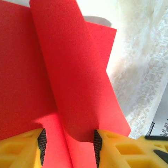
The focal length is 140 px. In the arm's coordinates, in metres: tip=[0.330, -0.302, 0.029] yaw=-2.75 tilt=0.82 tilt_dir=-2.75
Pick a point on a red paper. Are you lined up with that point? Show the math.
Red paper: pixel (4, 70)
Spot straight below the gripper: (67, 133)
Offset right in the image ≈ -0.028 m
Offset up in the image ≈ 0.052 m
Image right, in the arm's axes = (cos(yaw), sin(yaw)) = (cos(-2.75), sin(-2.75)) = (-0.924, -0.382)
Image up, in the arm's axes = (-sin(yaw), cos(yaw)) = (0.382, -0.924)
Move = offset right * image right + offset up * image up = -0.028 * (-0.924, -0.382) + 0.052 * (0.382, -0.924) = (0.046, -0.037) m
Target = tip + move = (0.330, -0.302) + (0.046, -0.037) = (0.376, -0.339) m
Distance to move = sqrt(0.046^2 + (-0.037)^2) = 0.059 m
Lined up (within 0.02 m)? 0.059 >= 0.02, so no
